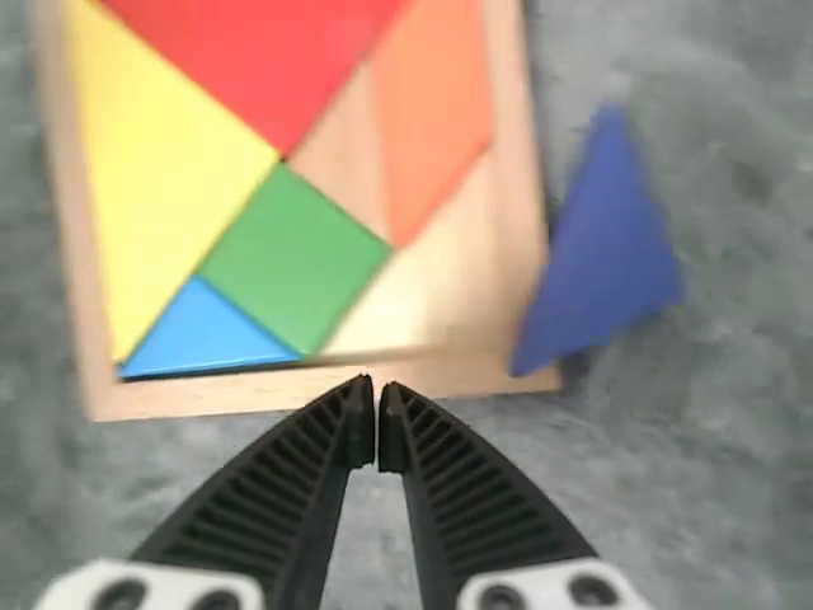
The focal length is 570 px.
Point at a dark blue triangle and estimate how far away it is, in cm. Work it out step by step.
Position in the image: (604, 256)
Opposite edges: (553, 236), (679, 278)
Apparent span = √((679 - 553)² + (278 - 236)²) = 133 px
True span ≈ 3.3 cm
Distance = focal length · true span / apparent span = 570 · 3.3 / 133 = 14.1 cm
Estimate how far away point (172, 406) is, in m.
0.157
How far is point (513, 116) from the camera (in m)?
0.139
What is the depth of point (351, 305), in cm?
15.2
